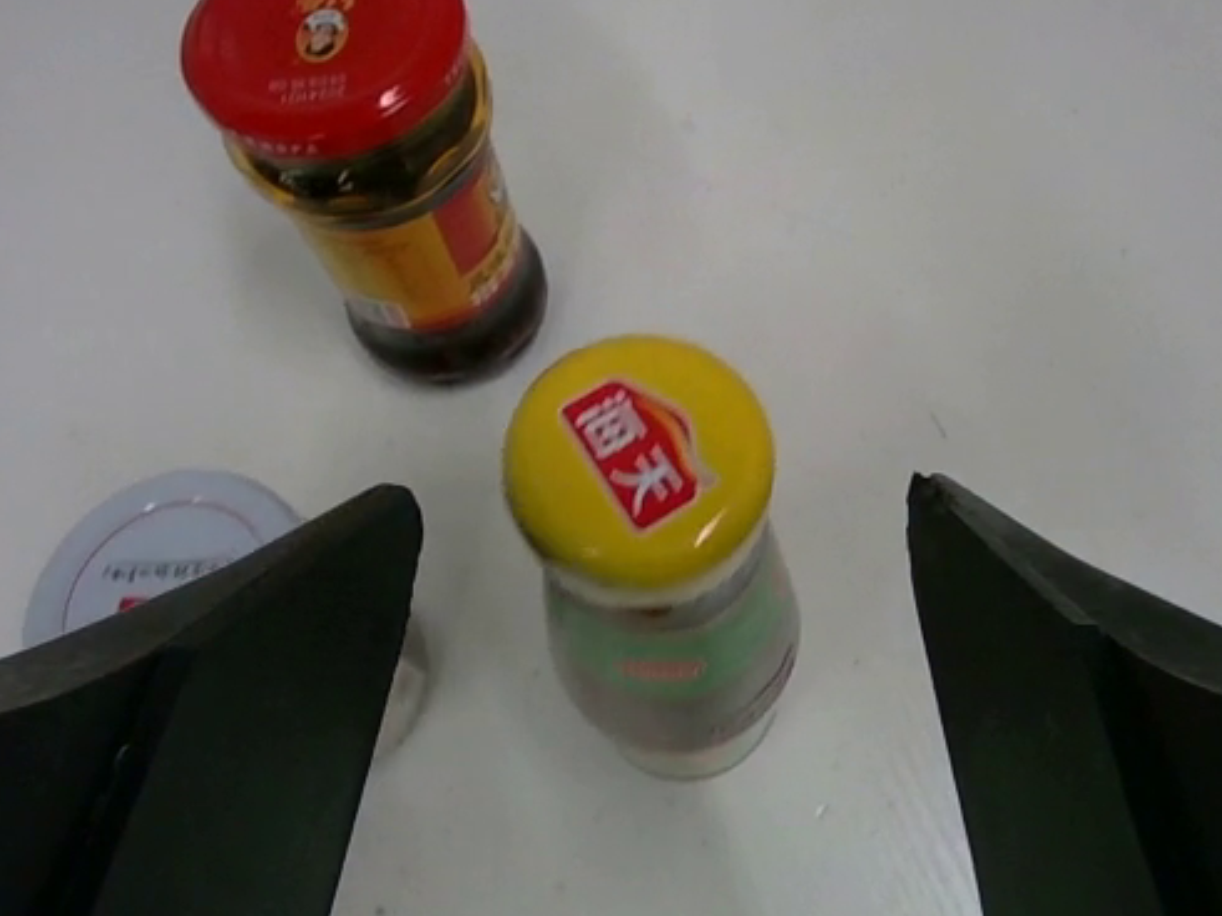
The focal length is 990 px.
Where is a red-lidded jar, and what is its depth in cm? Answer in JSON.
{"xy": [334, 68], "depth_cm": 21.6}
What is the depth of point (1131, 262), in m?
0.345
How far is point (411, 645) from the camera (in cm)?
29.2
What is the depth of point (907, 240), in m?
0.351
